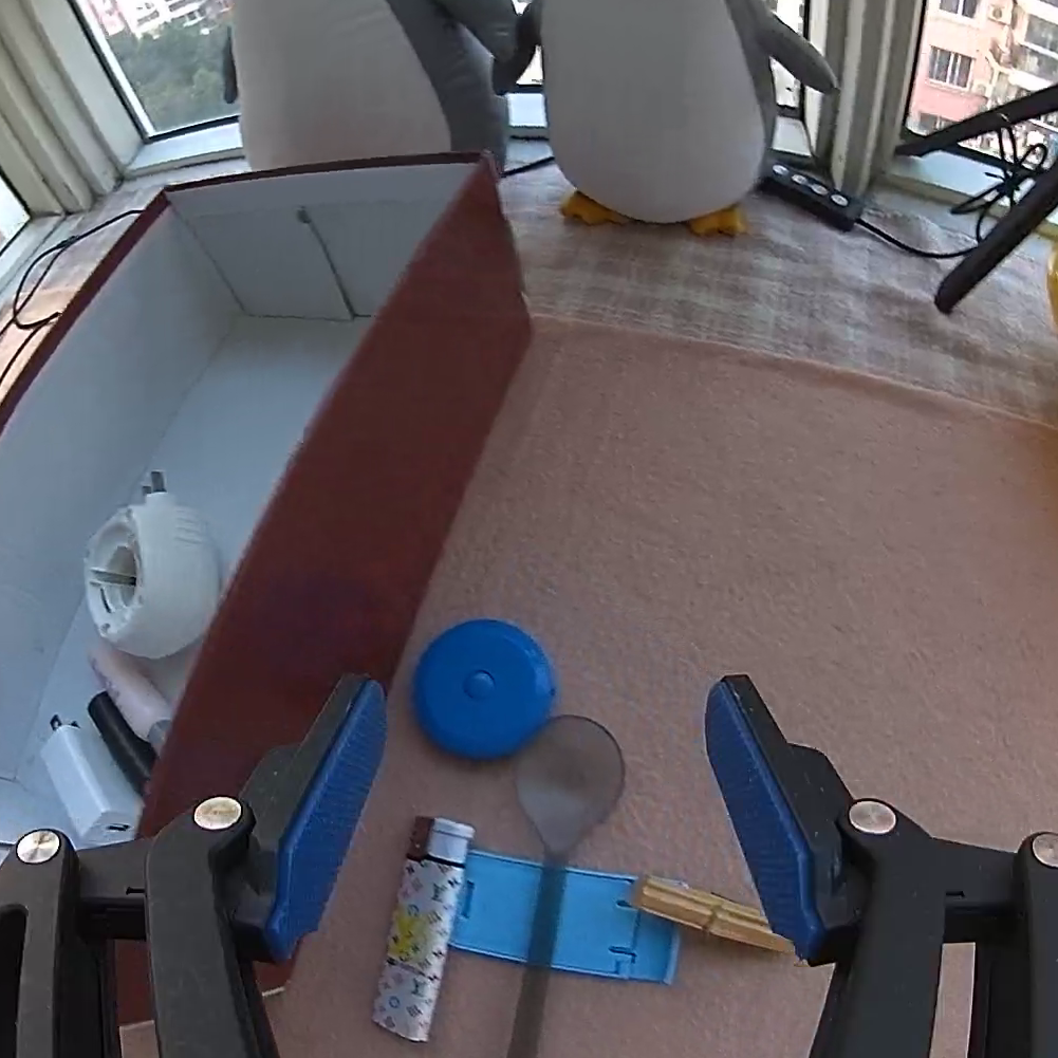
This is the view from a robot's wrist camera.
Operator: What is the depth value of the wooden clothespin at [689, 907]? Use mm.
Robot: 167 mm
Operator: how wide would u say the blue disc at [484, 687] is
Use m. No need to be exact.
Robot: 0.05 m
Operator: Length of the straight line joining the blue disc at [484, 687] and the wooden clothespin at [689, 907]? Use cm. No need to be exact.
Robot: 10 cm
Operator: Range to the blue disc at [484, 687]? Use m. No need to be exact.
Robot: 0.22 m
